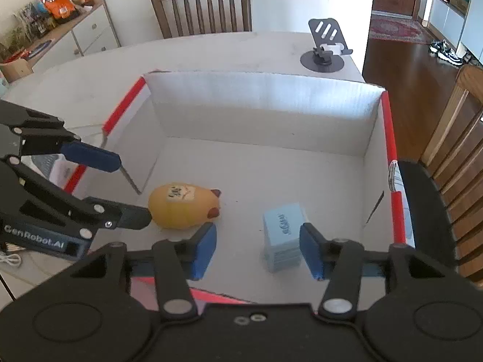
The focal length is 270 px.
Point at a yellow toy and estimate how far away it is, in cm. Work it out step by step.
Location: (174, 205)
Edges: (182, 229), (185, 183)
Size in the image = √((185 − 182)² + (229 − 183)²) = 46 px
Real size ≈ 4.7 cm
Depth = focal length × real size ÷ size in the image = 270 × 4.7 ÷ 46 = 27.6 cm
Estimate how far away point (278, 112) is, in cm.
30.2
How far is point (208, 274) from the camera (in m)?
0.25
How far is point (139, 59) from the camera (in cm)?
54.5
